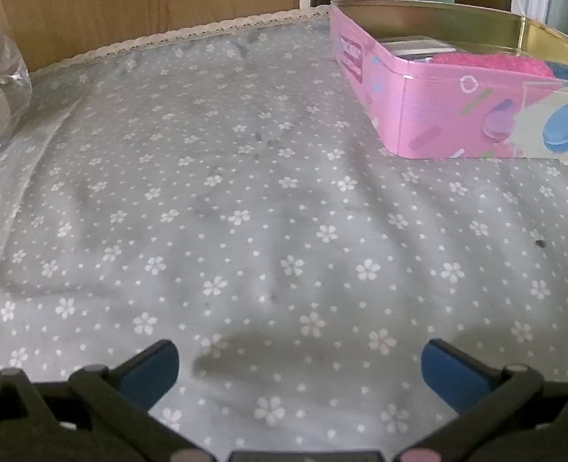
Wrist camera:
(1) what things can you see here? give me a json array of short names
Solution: ["pink tin", "pink item inside the tin", "flowered cloth", "clear plastic object", "gripper fingers"]
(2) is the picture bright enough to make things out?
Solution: yes, it's lit well enough to see everything clearly, with soft shadows near the bottom.
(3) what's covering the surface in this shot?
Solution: a grey cloth with small white flowers
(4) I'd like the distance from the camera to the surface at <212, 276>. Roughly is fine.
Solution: 187 mm
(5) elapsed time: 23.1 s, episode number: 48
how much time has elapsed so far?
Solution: 23.1 s have elapsed so far.
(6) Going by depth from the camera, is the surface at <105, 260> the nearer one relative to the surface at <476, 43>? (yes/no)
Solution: yes
